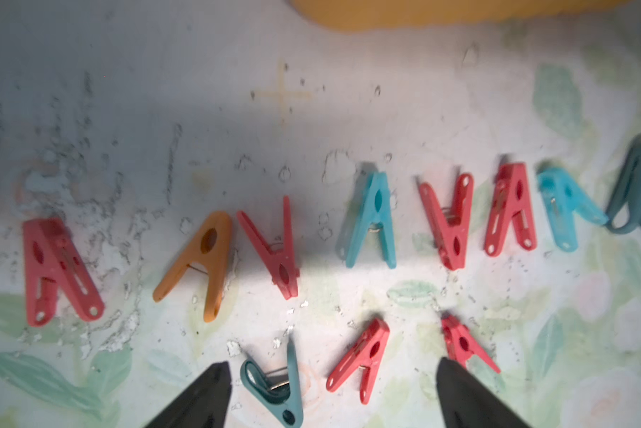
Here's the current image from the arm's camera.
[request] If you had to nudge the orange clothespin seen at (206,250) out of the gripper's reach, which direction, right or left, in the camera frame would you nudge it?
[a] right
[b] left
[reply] [b]
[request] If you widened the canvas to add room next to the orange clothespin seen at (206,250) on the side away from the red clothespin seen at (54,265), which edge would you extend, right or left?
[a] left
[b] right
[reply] [b]
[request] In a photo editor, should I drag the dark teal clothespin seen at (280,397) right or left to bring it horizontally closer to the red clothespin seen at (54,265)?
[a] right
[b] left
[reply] [b]
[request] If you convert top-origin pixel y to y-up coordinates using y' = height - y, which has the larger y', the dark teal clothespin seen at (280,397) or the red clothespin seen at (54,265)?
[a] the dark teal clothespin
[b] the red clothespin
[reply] [b]
